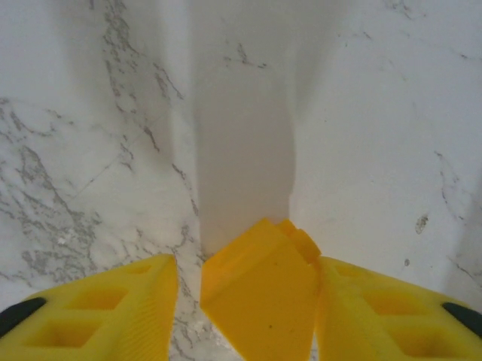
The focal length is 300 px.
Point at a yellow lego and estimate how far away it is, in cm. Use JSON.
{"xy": [260, 308], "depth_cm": 7.7}
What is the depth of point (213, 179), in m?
0.104
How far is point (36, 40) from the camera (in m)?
0.094
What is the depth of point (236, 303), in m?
0.077
